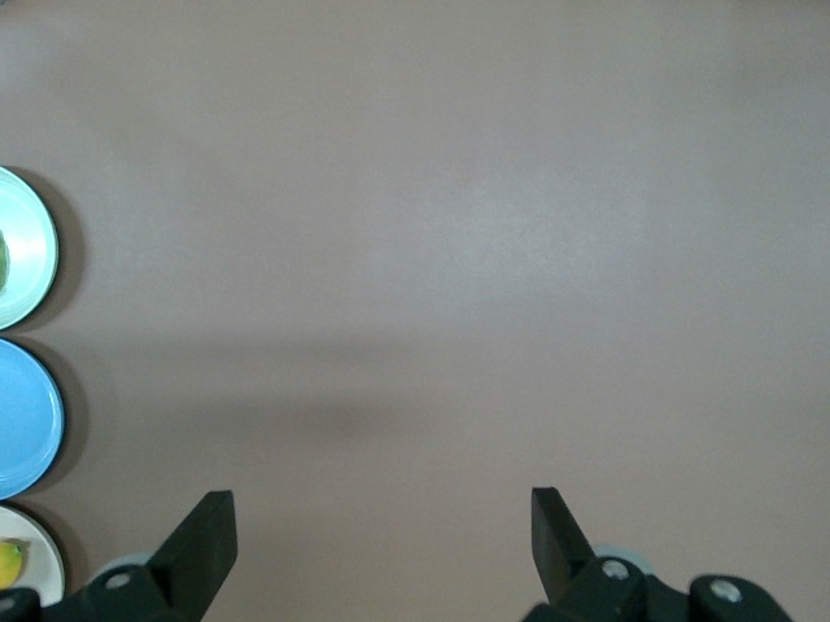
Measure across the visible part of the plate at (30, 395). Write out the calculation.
True size ≈ 15.1 cm
Edge pixels: (31, 355), (31, 483)
Apparent size = 483 - 355 = 128 px
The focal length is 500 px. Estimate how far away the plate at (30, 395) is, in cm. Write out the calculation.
Depth = focal length × true size / apparent size = 500 × 15.1 / 128 = 59.0 cm
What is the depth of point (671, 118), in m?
0.568
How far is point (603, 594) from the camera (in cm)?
9.7
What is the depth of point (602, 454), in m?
0.594
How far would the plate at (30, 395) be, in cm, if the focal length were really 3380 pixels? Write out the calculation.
Depth = focal length × true size / apparent size = 3380 × 15.1 / 128 = 398.7 cm
